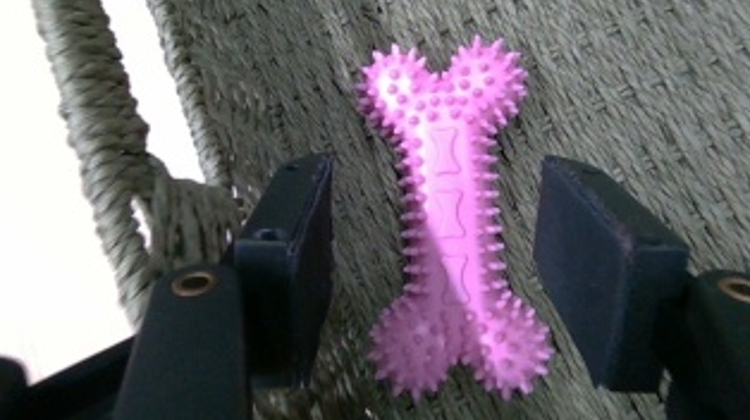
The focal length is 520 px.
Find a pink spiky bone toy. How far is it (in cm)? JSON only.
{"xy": [447, 215], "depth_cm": 16.8}
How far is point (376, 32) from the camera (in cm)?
20.9
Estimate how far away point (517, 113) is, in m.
0.20
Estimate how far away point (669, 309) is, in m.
0.07
